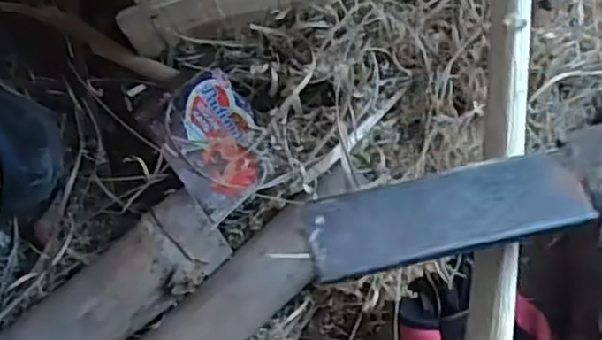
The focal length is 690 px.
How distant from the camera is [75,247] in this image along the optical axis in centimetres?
46.6

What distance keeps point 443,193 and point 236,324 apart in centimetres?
24.3

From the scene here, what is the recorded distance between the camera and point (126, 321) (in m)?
0.410

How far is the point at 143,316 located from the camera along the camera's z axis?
417 mm

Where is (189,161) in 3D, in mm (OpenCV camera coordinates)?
(-72, -5, 440)

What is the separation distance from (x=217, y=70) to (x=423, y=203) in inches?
9.94

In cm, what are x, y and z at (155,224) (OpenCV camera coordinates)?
(-9.0, 3.3, 41.7)

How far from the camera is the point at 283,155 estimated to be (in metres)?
0.444

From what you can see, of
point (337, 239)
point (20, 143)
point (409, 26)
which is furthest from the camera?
point (409, 26)

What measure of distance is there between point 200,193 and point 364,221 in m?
0.227

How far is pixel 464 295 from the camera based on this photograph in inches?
16.76

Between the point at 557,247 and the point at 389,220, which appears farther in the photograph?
the point at 557,247

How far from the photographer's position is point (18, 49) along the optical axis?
48.5 cm

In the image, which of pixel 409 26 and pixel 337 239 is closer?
pixel 337 239

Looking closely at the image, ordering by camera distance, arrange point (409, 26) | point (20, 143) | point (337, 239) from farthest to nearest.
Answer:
1. point (409, 26)
2. point (20, 143)
3. point (337, 239)

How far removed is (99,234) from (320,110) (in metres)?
0.177

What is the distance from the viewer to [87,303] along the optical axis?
0.409 m

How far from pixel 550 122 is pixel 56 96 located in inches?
13.42

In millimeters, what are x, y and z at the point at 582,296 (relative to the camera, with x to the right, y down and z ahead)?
(170, 77, 424)

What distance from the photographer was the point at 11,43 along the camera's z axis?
484mm

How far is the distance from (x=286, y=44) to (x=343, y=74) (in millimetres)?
55

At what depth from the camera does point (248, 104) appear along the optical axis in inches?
17.97

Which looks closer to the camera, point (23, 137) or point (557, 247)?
point (23, 137)
